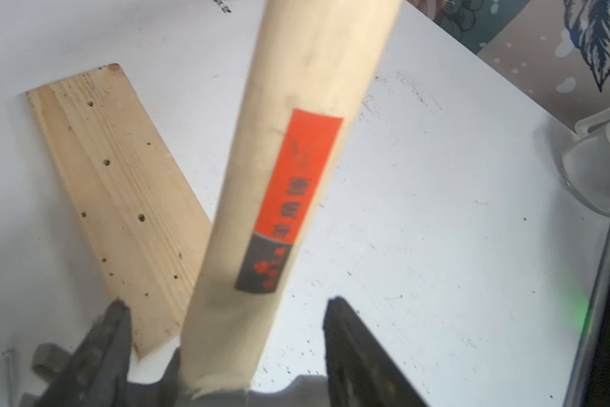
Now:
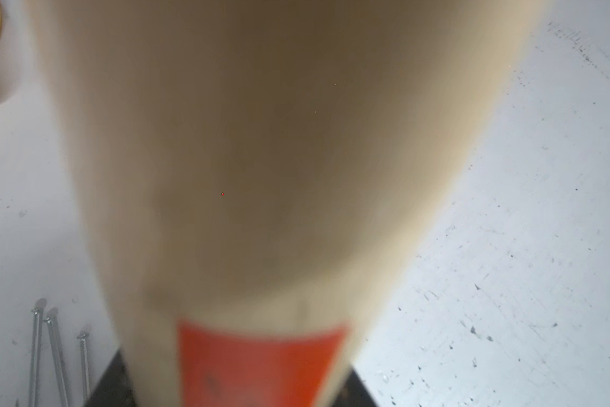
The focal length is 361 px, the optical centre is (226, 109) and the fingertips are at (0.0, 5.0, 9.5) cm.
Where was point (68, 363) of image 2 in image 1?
out of view
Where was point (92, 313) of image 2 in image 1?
[18, 329]
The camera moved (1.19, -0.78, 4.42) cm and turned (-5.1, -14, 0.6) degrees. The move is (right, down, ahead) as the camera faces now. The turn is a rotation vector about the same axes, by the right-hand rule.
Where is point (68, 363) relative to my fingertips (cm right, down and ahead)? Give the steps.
Match in image 1: out of view, so can't triangulate
Depth by eye ≈ 21.5 cm
Right of the camera ≈ -9.4 cm
Down from the camera ≈ 14.2 cm
From the fingertips = (right, down, depth) - fingertips = (-9.4, 14.2, 21.5) - (0.0, 5.0, 9.5) = (-9.4, 9.2, 12.0) cm
Between the fingers? no
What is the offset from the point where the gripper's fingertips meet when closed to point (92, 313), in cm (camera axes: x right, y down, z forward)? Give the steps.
Match in image 1: (18, 329)
Lens distortion: small
With the camera's turn undone = (18, 329) rotated by (5.1, 14, -0.6) degrees = (131, 270)
Parallax in y = 270 - 313 = -43 px
Pixels from centre = 270 - 109 = 161 px
Depth = (focal length * move down - pixels from centre * move ahead) / parallax = (361 * (-0.78) - 161 * 4.42) / (-43) = (-281.58 - 711.62) / (-43) = -993.2 / (-43) = 23.1 cm
Right of the camera ≈ -8.5 cm
Down from the camera ≈ 12.2 cm
From the fingertips = (right, down, depth) - fingertips = (-8.5, 12.2, 23.1) - (0.0, 5.0, 9.5) = (-8.5, 7.2, 13.6) cm
Between the fingers? no
